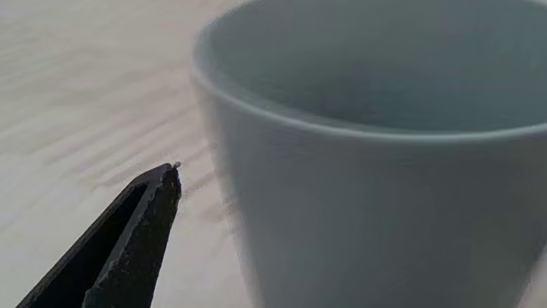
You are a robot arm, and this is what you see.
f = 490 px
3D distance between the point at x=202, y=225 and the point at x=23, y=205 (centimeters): 10.1
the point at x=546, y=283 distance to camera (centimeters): 18.7
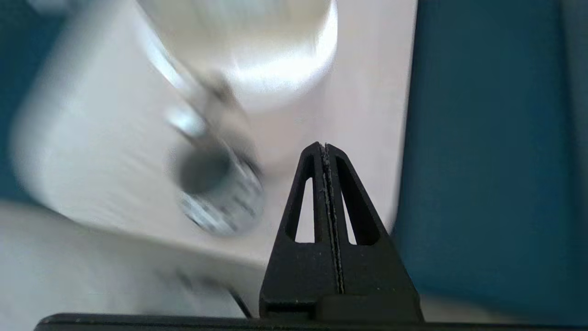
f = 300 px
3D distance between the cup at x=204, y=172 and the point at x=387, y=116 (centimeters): 37.1
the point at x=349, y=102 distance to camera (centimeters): 57.7
